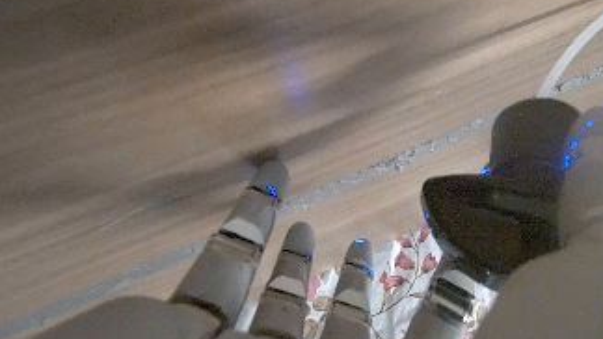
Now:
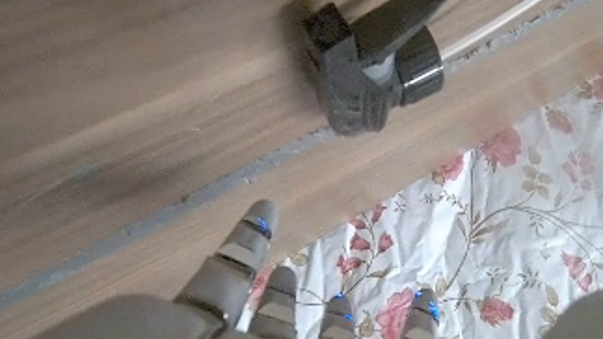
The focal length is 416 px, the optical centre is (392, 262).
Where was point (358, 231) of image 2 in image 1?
[403, 250]
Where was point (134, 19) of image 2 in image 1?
[226, 79]
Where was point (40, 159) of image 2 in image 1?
[126, 192]
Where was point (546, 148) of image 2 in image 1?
out of view
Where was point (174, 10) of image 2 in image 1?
[262, 71]
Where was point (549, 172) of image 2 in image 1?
out of view
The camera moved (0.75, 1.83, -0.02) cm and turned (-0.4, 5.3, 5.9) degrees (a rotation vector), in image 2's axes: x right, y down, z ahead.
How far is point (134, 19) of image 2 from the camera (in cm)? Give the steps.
Same point in image 1: (226, 79)
Lens distortion: small, but non-square pixels can throw off triangulation
Depth ≈ 11.6 cm
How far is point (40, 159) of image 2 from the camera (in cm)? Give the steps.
Same point in image 1: (126, 192)
Lens distortion: small, but non-square pixels can throw off triangulation
Depth ≈ 14.0 cm
